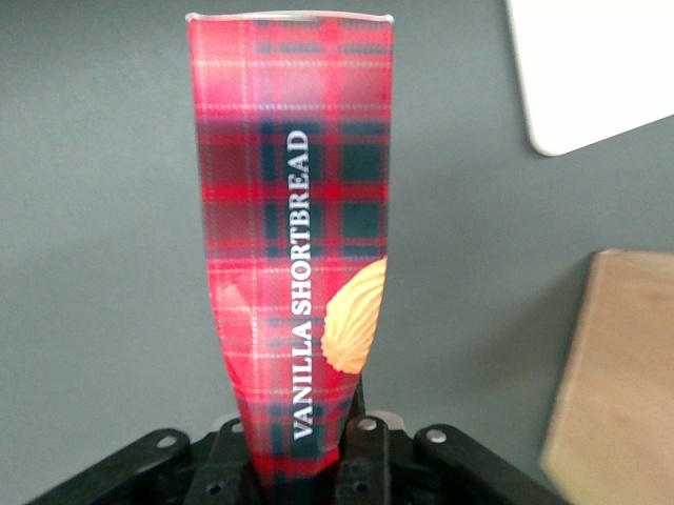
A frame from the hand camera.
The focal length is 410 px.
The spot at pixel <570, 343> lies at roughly 59 cm from the camera.
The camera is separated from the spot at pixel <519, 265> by 54 cm.
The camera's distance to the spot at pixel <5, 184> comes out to 43 cm.
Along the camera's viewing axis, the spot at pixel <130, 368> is 51 cm out.
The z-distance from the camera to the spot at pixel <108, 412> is 53 cm.
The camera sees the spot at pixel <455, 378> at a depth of 58 cm.
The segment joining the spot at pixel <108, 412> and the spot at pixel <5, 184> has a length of 30 cm.
